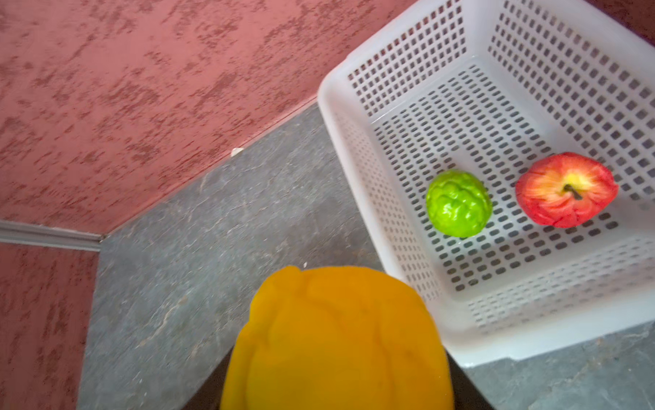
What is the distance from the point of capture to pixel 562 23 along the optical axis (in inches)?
9.17

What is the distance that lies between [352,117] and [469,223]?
21.5 centimetres

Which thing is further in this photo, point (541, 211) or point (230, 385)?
point (541, 211)

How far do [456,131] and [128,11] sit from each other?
0.460 m

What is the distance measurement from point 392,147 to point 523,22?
0.647 feet

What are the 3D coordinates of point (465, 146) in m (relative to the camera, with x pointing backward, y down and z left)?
(-0.327, -0.075, -0.187)

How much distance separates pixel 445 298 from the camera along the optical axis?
0.286 m

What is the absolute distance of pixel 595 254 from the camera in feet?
0.783

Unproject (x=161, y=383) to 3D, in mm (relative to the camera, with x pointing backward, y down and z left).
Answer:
(-479, 316, 312)

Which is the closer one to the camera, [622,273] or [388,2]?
[622,273]

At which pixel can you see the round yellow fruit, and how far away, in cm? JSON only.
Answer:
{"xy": [338, 343], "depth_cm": 6.8}

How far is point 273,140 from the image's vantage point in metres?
0.513

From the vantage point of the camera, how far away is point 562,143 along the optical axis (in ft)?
0.907

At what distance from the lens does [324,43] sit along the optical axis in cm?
41.5

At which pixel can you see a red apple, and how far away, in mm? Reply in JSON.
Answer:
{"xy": [566, 189], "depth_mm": 217}

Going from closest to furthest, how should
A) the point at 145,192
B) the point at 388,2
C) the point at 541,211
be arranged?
the point at 541,211 → the point at 388,2 → the point at 145,192

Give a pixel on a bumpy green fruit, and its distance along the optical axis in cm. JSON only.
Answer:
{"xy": [458, 203], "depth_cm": 25.3}

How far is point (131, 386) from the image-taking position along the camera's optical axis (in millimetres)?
518

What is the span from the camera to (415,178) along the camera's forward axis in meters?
0.352

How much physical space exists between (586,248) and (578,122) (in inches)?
4.95
